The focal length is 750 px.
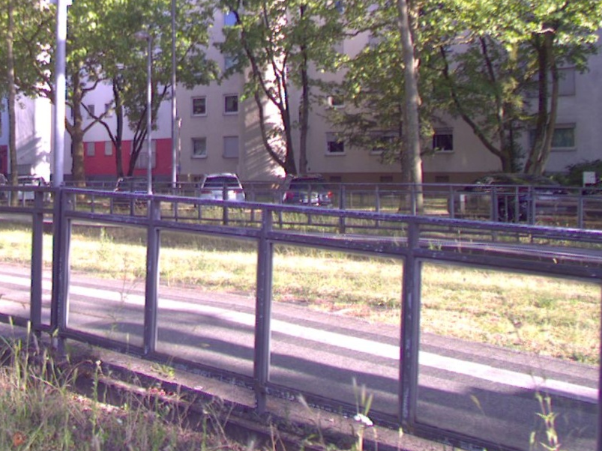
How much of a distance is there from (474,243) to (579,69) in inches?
885

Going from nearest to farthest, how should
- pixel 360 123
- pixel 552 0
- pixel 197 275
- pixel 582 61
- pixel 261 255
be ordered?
1. pixel 197 275
2. pixel 261 255
3. pixel 552 0
4. pixel 582 61
5. pixel 360 123

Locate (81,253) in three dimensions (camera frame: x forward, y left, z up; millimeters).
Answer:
(12969, 3877, -524)

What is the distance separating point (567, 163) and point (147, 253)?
32.8 meters

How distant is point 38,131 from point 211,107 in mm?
12711

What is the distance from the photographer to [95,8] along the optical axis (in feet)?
86.5

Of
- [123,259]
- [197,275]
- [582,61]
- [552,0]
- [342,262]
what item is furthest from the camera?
[582,61]

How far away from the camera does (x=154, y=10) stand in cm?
2613

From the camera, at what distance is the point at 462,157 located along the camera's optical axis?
43.6 metres

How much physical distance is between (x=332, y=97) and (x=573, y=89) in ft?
38.5

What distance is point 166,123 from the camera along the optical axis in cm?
5117

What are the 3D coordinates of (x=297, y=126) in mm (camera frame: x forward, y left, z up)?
(38166, 247, 4825)

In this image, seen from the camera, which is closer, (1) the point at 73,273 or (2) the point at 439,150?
(1) the point at 73,273

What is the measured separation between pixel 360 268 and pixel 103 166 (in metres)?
45.0

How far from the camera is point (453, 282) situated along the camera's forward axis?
402 inches

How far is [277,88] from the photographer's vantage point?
123 feet

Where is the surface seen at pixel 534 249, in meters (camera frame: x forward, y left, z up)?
(12.55, -3.42, -0.30)

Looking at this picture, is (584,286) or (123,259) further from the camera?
(123,259)

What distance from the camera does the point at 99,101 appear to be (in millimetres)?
53506

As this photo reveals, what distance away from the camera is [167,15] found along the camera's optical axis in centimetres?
3086

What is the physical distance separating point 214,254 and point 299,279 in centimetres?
344

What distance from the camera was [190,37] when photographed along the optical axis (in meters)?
40.7
